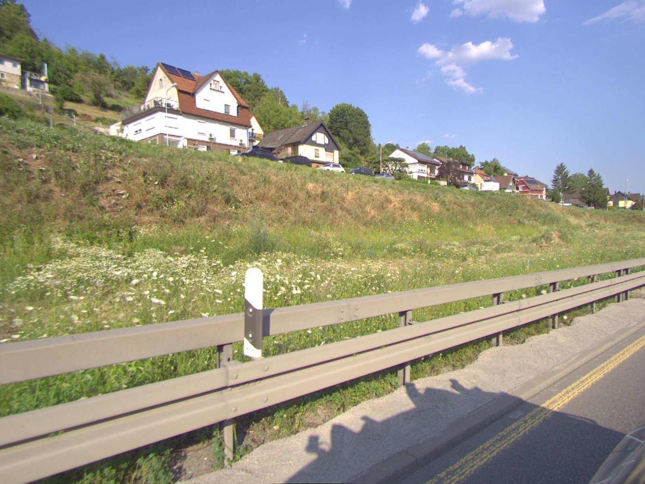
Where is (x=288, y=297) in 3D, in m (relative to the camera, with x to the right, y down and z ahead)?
(-0.58, 0.91, 6.78)

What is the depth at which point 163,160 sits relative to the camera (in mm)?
19712

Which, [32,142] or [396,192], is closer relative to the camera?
[32,142]

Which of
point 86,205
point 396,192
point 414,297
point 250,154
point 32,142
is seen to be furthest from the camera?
point 396,192

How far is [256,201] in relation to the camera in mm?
20463

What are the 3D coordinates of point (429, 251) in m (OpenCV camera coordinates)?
(5.51, 0.44, 20.53)

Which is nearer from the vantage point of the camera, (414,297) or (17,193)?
(414,297)

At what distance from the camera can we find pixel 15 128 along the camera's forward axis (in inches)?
610

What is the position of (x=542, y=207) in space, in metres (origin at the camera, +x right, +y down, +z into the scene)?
(32.46, -4.90, 59.31)

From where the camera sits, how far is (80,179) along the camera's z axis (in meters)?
13.7

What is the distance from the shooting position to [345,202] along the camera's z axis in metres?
28.0

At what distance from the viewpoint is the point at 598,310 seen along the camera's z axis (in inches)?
312

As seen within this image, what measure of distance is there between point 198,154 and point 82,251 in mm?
14185

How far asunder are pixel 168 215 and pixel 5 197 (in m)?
4.95

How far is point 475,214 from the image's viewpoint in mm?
39549

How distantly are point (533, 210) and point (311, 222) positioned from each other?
4245 centimetres

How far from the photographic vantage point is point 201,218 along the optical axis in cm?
1669

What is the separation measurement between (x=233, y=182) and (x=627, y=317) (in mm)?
17310

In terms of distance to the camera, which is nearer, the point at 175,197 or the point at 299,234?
the point at 175,197

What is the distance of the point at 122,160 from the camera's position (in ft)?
55.5

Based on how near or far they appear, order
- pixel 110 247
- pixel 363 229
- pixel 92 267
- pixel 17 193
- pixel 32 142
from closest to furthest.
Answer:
1. pixel 92 267
2. pixel 110 247
3. pixel 17 193
4. pixel 32 142
5. pixel 363 229

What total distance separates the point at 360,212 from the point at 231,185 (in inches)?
415

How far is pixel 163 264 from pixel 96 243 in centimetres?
480
